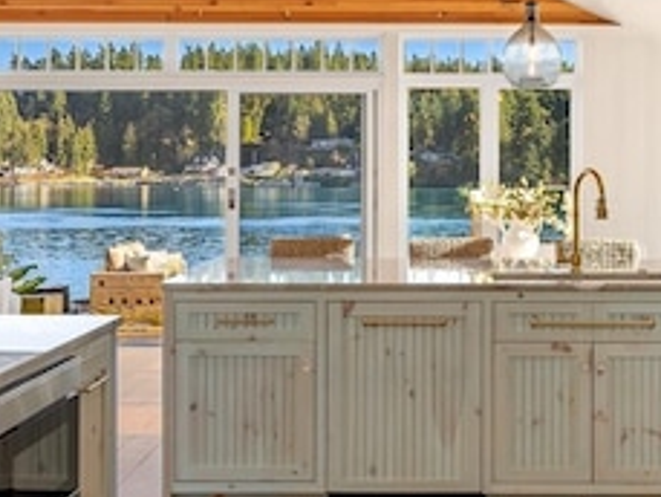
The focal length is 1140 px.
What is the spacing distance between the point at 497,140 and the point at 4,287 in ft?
13.0

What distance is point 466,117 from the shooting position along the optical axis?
359 inches

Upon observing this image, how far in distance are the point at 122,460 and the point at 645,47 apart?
18.2 feet

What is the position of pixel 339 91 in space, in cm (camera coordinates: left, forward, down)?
(-8, 916, -127)

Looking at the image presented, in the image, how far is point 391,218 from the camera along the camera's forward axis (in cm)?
911

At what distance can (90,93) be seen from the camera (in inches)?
370

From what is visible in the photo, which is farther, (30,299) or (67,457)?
(30,299)

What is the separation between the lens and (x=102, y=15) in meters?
9.12

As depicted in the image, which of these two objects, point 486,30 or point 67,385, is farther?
point 486,30

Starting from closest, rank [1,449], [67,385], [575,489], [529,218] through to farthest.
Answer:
[1,449], [67,385], [575,489], [529,218]

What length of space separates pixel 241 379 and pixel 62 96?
5.48 meters

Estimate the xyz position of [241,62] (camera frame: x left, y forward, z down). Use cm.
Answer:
(70, 922, -149)

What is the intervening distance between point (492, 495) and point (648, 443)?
2.10 ft

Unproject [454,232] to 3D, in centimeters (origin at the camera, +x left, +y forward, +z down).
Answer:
(-101, 922, -13)

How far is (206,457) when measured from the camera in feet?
15.0

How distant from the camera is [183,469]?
457cm

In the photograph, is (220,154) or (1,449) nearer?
(1,449)

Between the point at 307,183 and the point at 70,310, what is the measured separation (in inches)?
84.2

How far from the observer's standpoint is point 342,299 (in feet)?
14.5

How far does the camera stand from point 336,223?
9243 mm

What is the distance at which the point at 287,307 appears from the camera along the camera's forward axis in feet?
14.6

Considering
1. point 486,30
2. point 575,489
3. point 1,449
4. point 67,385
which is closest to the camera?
point 1,449

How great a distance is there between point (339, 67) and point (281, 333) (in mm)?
5021
